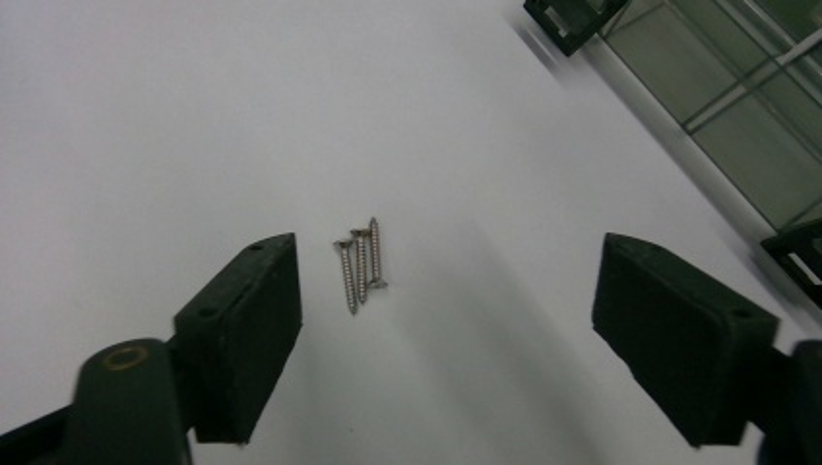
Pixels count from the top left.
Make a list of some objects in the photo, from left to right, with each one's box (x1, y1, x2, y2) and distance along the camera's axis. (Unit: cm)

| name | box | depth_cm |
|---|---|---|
| metal screw | [333, 238, 357, 314] | 14.1 |
| metal screw | [351, 229, 370, 304] | 14.2 |
| metal screw | [368, 217, 388, 289] | 13.9 |

